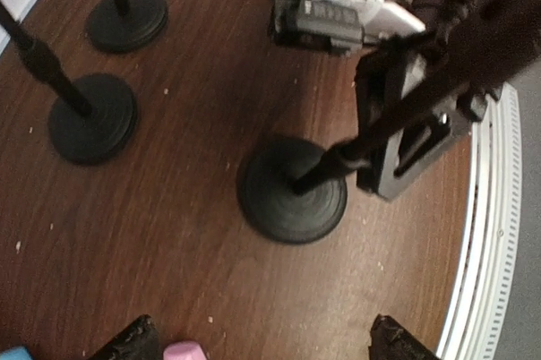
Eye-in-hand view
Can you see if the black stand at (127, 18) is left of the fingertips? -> yes
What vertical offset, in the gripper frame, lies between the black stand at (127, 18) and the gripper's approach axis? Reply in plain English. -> 141 mm up in the wrist view.
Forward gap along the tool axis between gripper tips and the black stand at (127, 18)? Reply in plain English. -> It's 308 mm.
